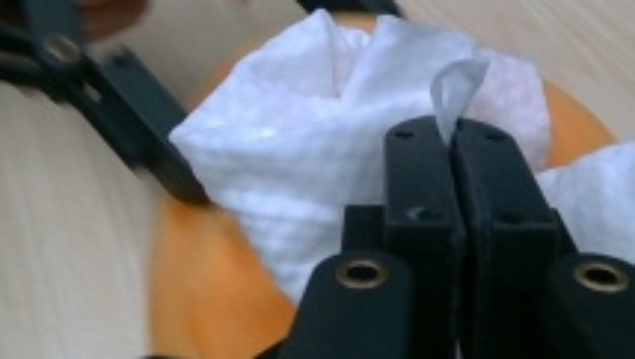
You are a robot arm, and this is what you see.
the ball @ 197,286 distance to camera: 11.9 cm.
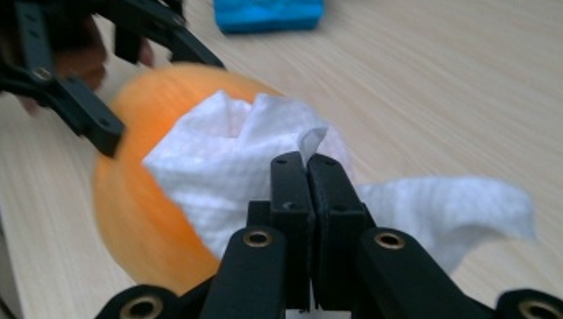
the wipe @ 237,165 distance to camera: 10.6 cm.
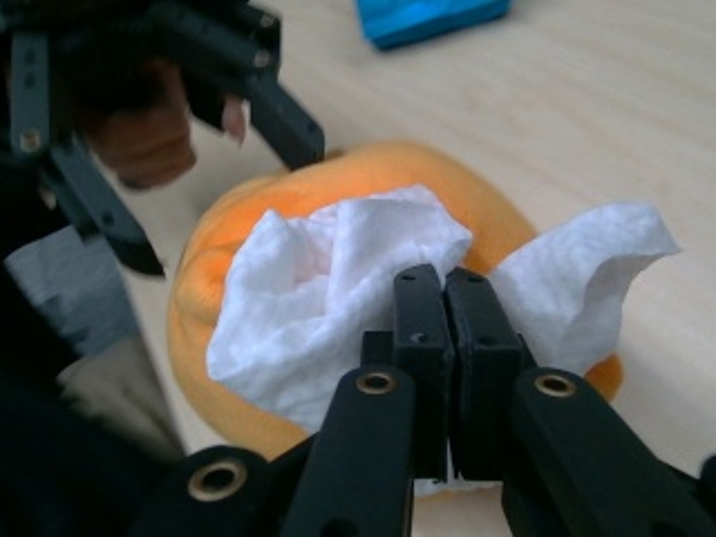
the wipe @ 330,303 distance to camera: 10.0 cm.
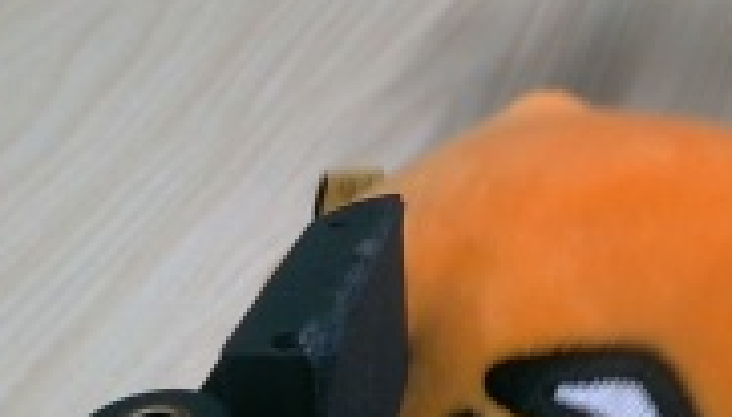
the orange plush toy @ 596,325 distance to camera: 9.8 cm.
